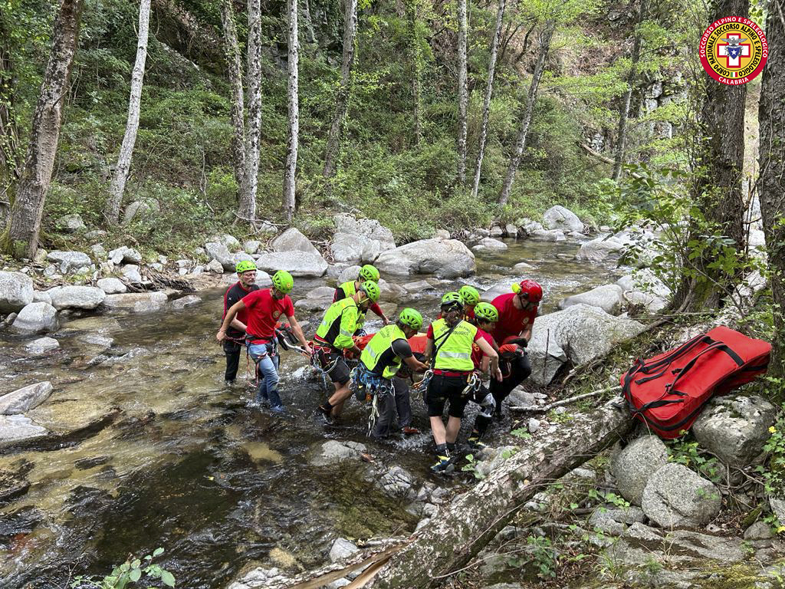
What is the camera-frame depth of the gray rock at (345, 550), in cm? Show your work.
Opposite edges: (329, 550), (358, 550)
Actual span parallel to the image plane: about 23.8 cm
Span in the image = 358 - 329 = 29 px
Focal length: about 480 px
Depth = focal length * actual span / span in the image = 480 * 23.8 / 29 = 393.9 cm
